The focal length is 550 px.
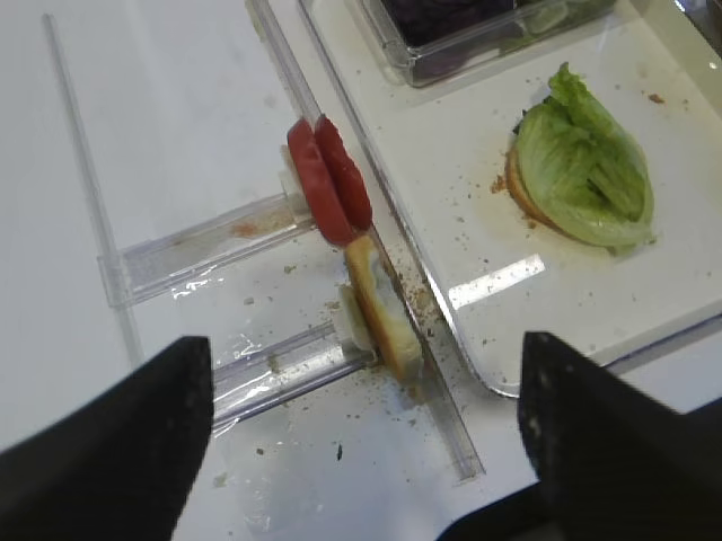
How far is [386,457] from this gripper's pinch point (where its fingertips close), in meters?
0.23

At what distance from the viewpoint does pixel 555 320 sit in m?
0.35

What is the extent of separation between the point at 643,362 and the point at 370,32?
0.31 m

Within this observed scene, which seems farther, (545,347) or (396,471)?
(396,471)

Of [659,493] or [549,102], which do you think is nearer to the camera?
[659,493]

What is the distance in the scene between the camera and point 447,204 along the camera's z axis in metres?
0.38

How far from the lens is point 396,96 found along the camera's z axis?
0.42 m

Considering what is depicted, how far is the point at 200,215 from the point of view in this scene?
39.5 cm

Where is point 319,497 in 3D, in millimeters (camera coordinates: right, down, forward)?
(-25, 149, 327)

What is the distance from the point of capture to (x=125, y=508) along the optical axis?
0.08m

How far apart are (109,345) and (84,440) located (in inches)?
12.58

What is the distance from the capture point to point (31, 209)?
40.6 cm

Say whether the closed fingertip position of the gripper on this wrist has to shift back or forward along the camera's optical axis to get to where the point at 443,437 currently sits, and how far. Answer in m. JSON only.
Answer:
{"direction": "forward", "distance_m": 0.213}

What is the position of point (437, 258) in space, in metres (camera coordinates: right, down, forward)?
(0.050, 0.010, 0.371)

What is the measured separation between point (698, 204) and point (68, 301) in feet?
1.41

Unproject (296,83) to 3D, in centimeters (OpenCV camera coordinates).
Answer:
(-5.2, -12.4, 43.0)

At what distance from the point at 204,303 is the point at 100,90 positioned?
0.20 m

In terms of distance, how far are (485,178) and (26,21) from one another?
1.334 ft

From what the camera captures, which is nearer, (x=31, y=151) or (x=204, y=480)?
(x=204, y=480)

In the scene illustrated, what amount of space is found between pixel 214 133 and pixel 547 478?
14.56 inches

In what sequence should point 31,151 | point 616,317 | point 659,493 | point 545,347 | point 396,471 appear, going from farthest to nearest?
1. point 31,151
2. point 616,317
3. point 396,471
4. point 545,347
5. point 659,493

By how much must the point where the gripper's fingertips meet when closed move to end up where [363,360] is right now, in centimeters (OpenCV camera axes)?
(0.0, 4.6, 23.0)

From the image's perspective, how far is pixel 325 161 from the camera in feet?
1.09

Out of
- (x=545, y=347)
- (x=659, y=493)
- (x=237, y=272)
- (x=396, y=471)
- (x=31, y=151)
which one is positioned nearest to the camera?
(x=659, y=493)

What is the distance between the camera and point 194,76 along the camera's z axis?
44.0 cm

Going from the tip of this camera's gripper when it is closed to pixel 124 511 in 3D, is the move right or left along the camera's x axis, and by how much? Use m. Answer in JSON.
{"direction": "left", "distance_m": 0.035}

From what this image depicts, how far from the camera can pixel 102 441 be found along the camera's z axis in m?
0.08
